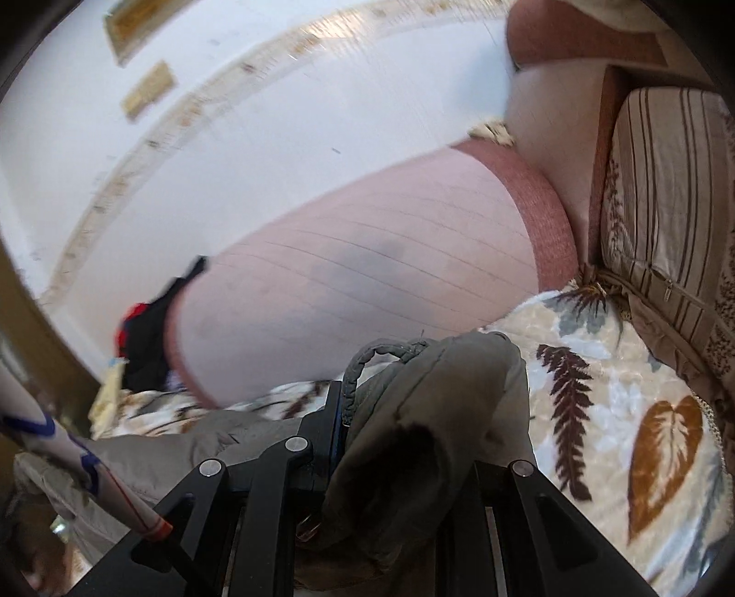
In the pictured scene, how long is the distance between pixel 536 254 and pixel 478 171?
0.506ft

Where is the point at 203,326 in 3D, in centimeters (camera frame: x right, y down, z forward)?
(-29.0, 1.6, 45.5)

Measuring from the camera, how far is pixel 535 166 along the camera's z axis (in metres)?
0.38

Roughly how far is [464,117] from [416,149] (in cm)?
13.6

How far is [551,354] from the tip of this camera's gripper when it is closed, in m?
0.28

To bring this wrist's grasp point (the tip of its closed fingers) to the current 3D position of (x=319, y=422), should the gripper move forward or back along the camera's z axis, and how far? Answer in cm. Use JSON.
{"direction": "back", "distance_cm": 2.9}

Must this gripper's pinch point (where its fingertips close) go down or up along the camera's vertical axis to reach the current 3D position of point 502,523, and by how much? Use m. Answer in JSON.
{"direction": "down", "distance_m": 0.025}

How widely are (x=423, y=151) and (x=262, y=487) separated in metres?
0.63

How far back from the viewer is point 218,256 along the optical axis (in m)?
0.62

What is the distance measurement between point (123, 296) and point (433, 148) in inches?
40.16

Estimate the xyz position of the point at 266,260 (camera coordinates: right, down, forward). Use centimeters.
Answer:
(-16.0, -9.4, 44.2)

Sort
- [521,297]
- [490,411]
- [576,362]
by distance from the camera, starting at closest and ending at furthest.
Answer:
[490,411] → [576,362] → [521,297]

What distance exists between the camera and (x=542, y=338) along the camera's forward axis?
0.32 metres

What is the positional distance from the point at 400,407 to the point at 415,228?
32.7cm

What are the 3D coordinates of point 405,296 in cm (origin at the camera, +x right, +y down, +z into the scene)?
(5.7, -2.8, 38.0)

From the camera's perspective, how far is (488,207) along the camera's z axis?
1.136ft

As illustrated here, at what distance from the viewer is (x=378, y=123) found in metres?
0.49

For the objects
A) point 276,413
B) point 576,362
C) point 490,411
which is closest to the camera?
point 490,411

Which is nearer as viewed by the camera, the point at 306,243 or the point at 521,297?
the point at 521,297

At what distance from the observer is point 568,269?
1.148 feet

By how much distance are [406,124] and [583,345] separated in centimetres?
52.1

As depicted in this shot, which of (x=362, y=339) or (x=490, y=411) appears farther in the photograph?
(x=362, y=339)

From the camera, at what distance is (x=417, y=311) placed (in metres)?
0.39

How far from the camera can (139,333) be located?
0.62 m

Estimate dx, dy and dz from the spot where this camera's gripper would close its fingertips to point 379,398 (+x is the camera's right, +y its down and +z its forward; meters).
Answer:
(0.005, -0.006, -0.026)

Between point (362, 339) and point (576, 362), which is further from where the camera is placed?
point (362, 339)

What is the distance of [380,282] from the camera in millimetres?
381
